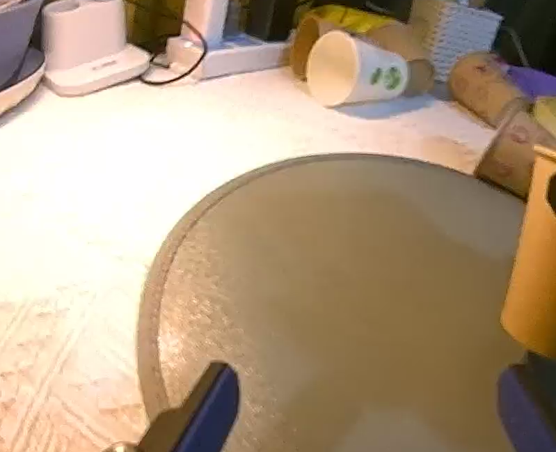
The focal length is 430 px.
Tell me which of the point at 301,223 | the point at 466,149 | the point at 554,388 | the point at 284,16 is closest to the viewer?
the point at 554,388

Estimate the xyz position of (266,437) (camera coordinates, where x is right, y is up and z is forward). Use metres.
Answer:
(-0.007, -0.077, 0.145)

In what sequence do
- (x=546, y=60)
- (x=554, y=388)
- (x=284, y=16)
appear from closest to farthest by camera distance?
(x=554, y=388), (x=284, y=16), (x=546, y=60)

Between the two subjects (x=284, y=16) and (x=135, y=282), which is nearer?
(x=135, y=282)

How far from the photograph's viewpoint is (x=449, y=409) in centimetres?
16.3

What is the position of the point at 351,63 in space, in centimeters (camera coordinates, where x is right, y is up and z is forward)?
(6.2, 15.0, 36.9)

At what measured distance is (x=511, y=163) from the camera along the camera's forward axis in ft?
0.959

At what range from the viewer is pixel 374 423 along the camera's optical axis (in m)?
0.154

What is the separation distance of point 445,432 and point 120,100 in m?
0.348

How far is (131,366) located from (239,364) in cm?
4.6

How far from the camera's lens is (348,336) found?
0.187m

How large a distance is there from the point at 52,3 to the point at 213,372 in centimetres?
41.4

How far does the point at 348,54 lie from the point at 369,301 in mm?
254

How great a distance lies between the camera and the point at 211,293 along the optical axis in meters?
0.196

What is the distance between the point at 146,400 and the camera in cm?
15.0

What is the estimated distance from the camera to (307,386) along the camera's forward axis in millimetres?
165

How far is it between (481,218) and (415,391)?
0.160m

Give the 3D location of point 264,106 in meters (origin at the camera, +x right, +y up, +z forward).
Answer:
(-0.015, 0.107, 0.375)

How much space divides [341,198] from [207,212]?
0.285 ft

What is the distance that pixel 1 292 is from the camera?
0.176 m

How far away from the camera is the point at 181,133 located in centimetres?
31.7

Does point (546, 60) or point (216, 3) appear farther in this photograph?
point (546, 60)
